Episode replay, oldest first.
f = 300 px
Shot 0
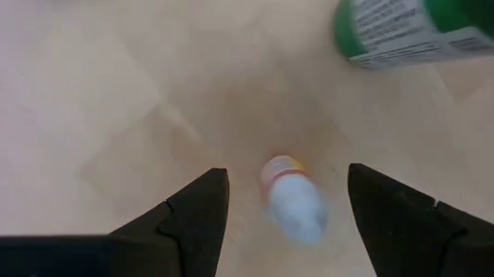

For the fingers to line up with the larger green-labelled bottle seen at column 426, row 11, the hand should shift 28 millimetres right.
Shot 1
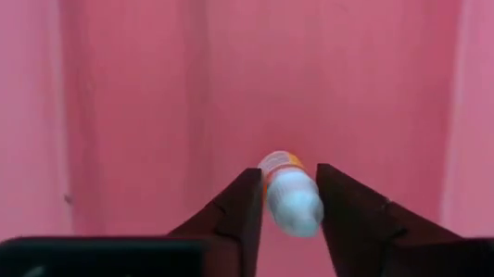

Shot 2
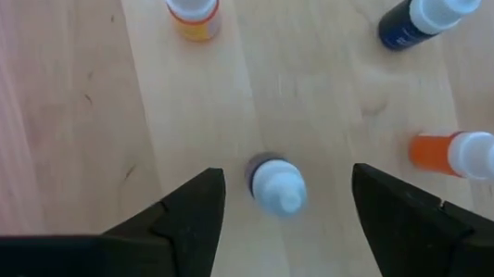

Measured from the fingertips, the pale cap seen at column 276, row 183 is 11 millimetres away.
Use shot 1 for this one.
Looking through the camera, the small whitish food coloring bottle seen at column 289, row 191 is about 89 millimetres away.
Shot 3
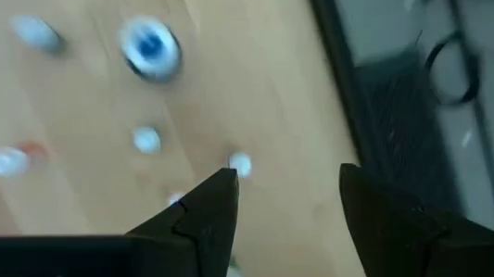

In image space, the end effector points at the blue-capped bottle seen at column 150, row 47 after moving up.
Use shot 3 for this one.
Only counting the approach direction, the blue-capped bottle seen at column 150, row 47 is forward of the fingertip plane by 100 millimetres.
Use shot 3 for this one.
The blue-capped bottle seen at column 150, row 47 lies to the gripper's left.
